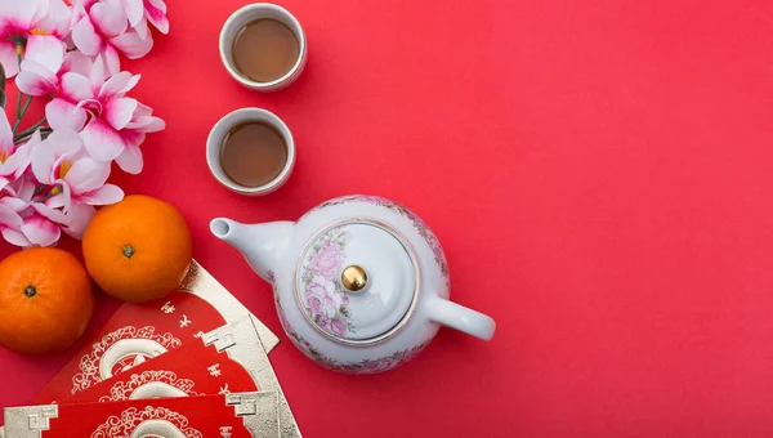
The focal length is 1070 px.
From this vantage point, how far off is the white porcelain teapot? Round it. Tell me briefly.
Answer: Maybe 59cm.
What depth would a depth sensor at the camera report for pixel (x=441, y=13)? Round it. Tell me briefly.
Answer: 72cm, roughly.
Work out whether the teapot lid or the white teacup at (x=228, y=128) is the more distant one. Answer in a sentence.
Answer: The white teacup sits farther back.
